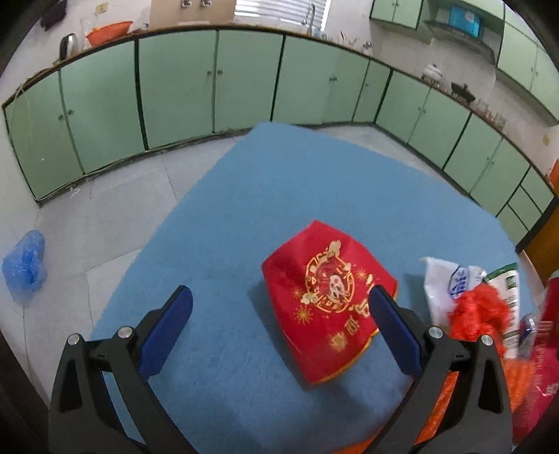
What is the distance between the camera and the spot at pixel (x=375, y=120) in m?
It's 2.081 metres away.

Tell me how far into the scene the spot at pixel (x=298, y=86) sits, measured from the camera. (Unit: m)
It's about 1.302 metres away.

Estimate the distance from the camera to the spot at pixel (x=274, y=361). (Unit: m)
0.121 metres or so.

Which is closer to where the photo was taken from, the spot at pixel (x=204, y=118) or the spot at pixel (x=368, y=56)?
The spot at pixel (x=204, y=118) is closer.

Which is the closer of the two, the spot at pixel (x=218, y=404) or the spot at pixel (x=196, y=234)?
The spot at pixel (x=218, y=404), it seems.

